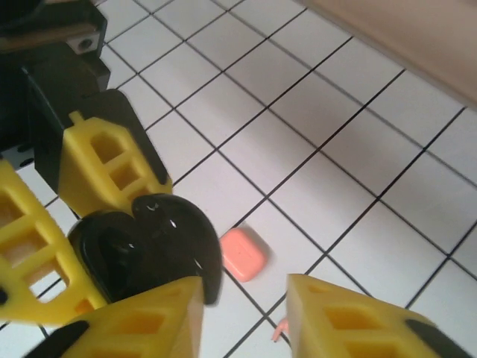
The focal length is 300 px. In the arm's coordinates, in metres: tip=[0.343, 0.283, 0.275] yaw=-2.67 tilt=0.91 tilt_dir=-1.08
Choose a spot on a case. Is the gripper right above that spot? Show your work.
Case: at (150, 247)
Where the gripper would land: (252, 313)
Offset right in the picture: about -0.032 m
Offset up in the picture: about 0.014 m
Picture right, in the arm's axes = (cos(yaw), sin(yaw)) = (cos(-2.67), sin(-2.67)) = (-0.891, -0.454)
Picture up, in the arm's axes = (-sin(yaw), cos(yaw)) = (0.454, -0.891)
Move = offset right * picture right + offset up * picture up = -0.032 * (-0.891, -0.454) + 0.014 * (0.454, -0.891) = (0.035, 0.002) m
Goal = tip + move = (0.343, 0.283) + (0.035, 0.002) = (0.378, 0.285) m
Distance to move = sqrt(0.035^2 + 0.002^2) = 0.035 m
Lined up (within 0.02 m)? 0.035 >= 0.02, so no
